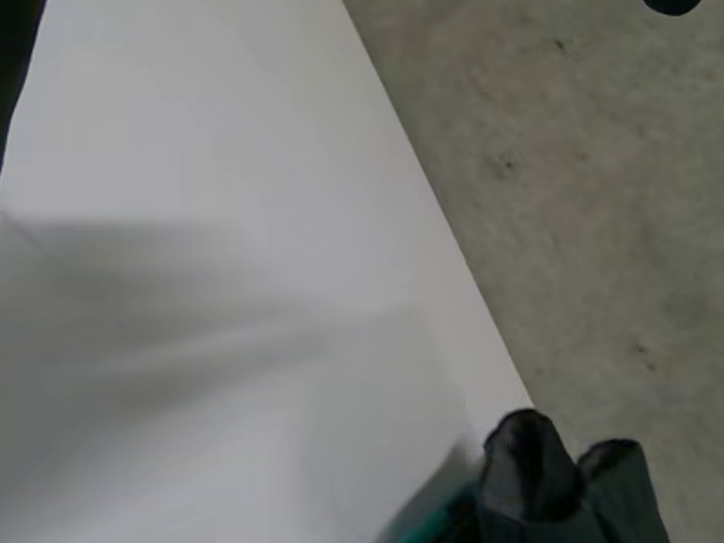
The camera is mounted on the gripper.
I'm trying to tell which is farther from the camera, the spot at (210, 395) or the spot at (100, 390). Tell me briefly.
Probably the spot at (210, 395).
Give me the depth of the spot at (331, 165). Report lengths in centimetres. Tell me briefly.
Close to 49.9 cm.
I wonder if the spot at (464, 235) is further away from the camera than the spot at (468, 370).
Yes
